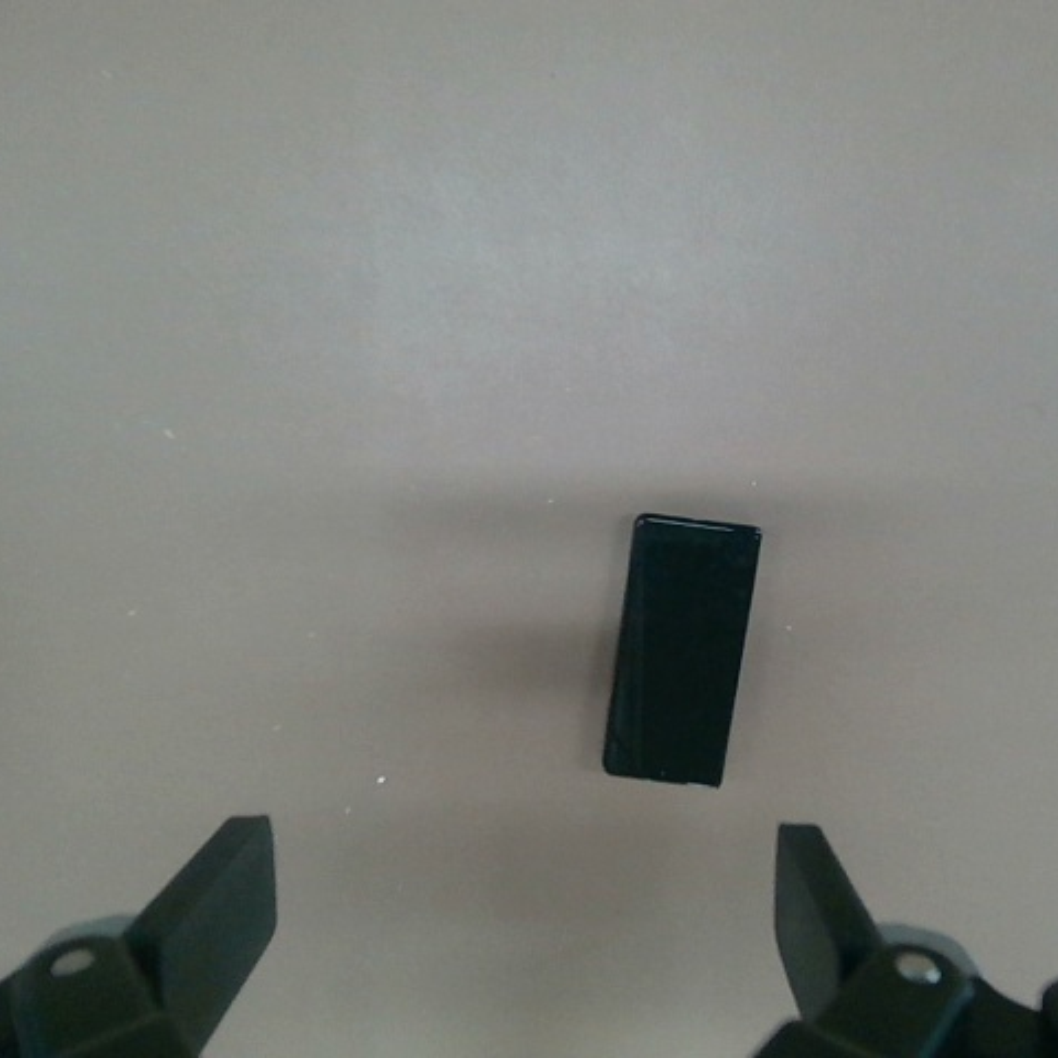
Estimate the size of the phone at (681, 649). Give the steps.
Physical size ≈ 15.6 cm
Edge pixels: (664, 781), (699, 521)
Size in pixels = √((699 − 664)² + (781 − 521)²) = 262 px
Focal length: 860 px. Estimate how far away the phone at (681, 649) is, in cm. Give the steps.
Distance from the camera = focal length × physical size / size in pixels = 860 × 15.6 / 262 = 51.2 cm
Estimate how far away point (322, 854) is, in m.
0.52
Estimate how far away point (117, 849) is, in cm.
51.9
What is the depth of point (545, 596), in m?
0.49
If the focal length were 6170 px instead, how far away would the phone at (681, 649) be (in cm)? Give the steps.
Distance from the camera = focal length × physical size / size in pixels = 6170 × 15.6 / 262 = 367.4 cm
